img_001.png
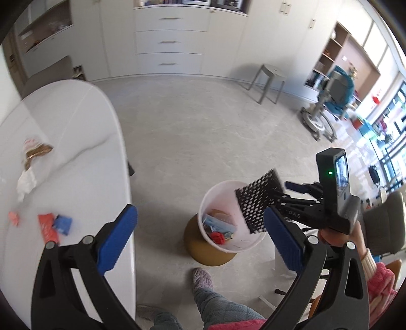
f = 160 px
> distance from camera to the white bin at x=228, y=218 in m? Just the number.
0.695
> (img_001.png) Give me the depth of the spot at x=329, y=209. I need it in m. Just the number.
0.151
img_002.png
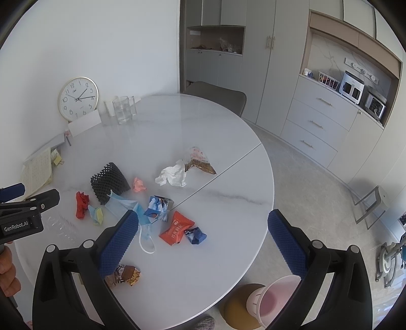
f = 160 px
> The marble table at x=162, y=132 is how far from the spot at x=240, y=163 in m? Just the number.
0.345
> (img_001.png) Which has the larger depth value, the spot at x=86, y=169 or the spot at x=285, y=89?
spot at x=285, y=89
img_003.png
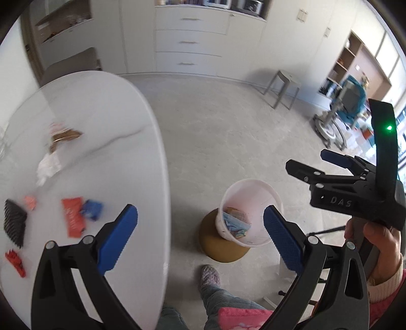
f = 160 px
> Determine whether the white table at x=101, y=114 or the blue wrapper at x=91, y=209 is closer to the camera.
blue wrapper
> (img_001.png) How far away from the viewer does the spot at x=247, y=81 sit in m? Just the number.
1.839
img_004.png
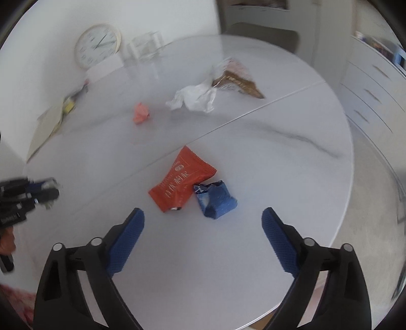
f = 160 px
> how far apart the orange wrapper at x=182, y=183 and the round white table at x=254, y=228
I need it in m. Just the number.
0.094
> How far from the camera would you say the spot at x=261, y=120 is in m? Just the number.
0.236
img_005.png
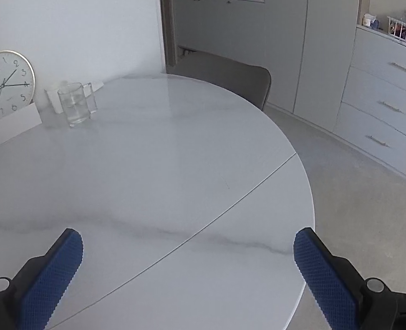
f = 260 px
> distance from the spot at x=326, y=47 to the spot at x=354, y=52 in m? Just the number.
0.227
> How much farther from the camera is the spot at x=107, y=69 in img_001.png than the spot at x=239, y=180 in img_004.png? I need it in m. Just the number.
1.276
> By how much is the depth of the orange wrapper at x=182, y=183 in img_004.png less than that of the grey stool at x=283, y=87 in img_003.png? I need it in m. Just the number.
1.288
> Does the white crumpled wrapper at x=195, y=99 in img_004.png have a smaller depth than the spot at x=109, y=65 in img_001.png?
yes
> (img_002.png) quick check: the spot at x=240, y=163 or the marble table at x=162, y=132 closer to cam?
spot at x=240, y=163
